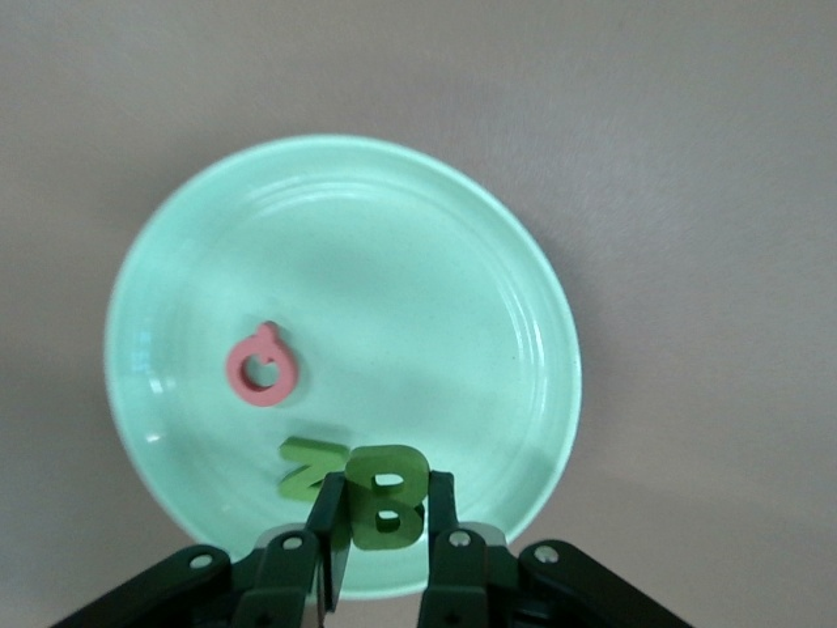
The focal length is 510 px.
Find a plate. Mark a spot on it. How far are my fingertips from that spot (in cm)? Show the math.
Where the fingertips would meet: pixel (388, 500), depth ≈ 16.4 cm
Plate: pixel (416, 306), depth ≈ 22.0 cm
Ahead = object depth - fingertip depth = 22.0 - 16.4 = 5.6 cm
Right of the fingertips ≈ 0.9 cm
Down from the fingertips ≈ -6.4 cm
Straight-line distance = sqrt(ahead^2 + right^2 + down^2) = sqrt(5.6^2 + 0.9^2 + (-6.4)^2) = 8.6 cm
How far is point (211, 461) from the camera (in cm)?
23.9
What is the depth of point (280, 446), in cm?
23.4
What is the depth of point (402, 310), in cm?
22.1
